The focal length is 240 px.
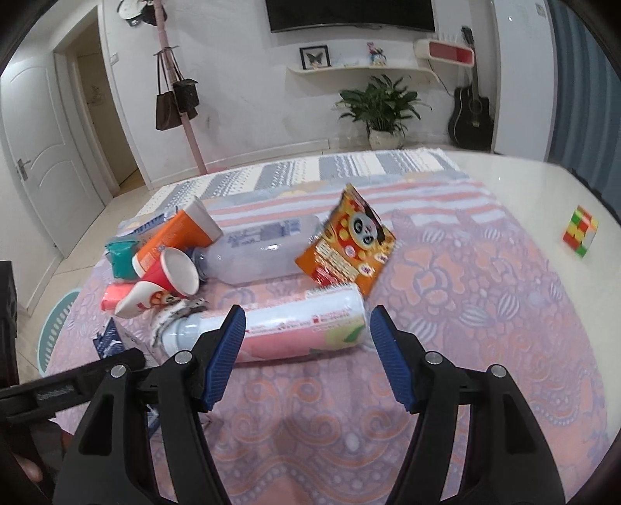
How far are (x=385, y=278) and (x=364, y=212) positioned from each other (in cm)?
7.3

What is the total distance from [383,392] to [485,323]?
0.12 meters

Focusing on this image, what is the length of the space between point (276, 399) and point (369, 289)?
0.430 feet

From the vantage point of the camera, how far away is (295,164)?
1.600ft

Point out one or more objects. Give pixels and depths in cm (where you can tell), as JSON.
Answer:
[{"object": "clear bottle", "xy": [255, 253]}, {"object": "puzzle cube", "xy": [580, 230]}, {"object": "pink-and-white bottle", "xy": [294, 330], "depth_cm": 16.1}, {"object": "orange panda snack bag", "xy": [349, 248], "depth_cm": 23.5}, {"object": "guitar", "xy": [471, 113], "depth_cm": 125.1}, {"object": "plant", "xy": [382, 108], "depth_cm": 113.7}]

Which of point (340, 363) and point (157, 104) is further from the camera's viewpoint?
point (157, 104)

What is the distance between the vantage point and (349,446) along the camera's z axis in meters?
0.13

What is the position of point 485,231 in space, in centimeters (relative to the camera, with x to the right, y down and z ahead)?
(23.3, -2.7, 25.5)

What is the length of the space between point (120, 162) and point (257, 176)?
3123mm

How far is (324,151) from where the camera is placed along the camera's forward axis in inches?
62.67

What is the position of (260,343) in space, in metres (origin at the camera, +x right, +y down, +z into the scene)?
(-0.036, 0.066, 0.163)

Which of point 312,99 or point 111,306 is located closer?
point 111,306

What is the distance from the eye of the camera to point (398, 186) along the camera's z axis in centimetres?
35.8

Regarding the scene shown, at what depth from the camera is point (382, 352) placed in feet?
0.30

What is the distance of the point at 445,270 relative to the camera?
22.6 cm

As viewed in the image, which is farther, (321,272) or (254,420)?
(321,272)

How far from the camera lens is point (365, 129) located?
1.51m

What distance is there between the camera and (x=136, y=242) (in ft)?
0.86
